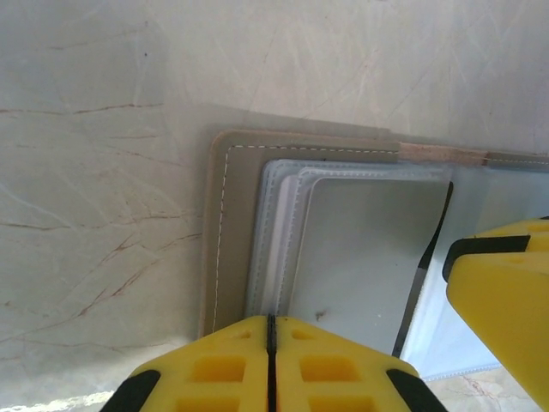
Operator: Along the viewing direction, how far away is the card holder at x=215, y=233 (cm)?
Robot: 8.7 centimeters
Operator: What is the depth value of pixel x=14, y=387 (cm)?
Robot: 8.0 centimeters
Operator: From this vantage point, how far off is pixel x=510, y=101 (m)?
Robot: 0.123 meters
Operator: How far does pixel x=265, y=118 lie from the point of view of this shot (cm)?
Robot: 8.4 centimeters
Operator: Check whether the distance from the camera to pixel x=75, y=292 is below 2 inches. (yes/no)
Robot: no
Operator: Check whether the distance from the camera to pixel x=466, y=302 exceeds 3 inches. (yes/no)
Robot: yes
